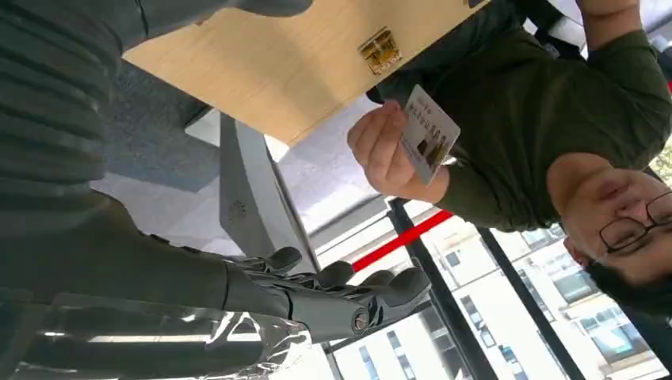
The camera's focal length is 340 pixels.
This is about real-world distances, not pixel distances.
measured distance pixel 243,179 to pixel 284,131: 78 cm
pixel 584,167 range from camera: 62 cm
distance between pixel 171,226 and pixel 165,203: 30 cm
